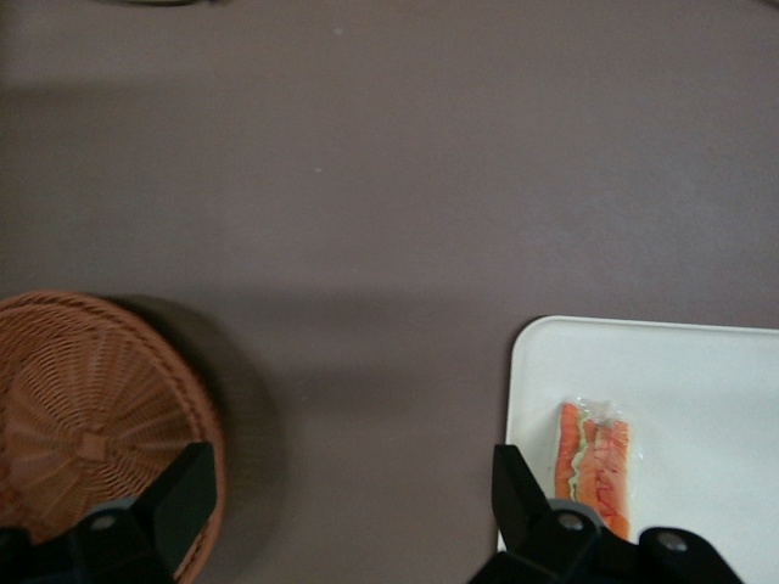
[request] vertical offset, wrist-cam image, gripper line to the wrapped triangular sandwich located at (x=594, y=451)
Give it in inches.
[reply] Roughly 3 in down.
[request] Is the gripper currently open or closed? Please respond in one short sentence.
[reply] The gripper is open.
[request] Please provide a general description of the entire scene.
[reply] The photograph shows a plain greyish-brown surface with a round, reddish-brown wicker basket at the lower left and a white tray at the lower right. A clear-wrapped item with orange and pale green layers, resembling a sandwich, rests on the tray. Two black gripper fingers extend into view from the bottom edge.
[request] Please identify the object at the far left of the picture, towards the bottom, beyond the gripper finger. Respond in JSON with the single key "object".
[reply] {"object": "round woven basket"}
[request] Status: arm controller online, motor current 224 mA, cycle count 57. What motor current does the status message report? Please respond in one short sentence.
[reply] The reported motor current is 224 mA.
